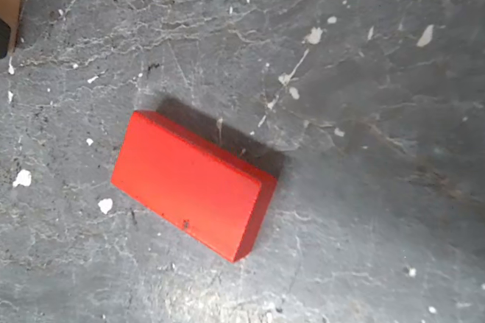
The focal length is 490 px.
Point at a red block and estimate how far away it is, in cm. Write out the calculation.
Pixel: (200, 186)
Edges: (121, 147), (261, 223)
Size in pixels = sqrt((261 - 121)^2 + (223 - 147)^2) = 159 px
Physical size ≈ 6.2 cm
Distance = focal length * physical size / size in pixels = 490 * 6.2 / 159 = 19.1 cm
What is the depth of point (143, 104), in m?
0.209
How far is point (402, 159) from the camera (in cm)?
16.3
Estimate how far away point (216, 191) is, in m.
0.176
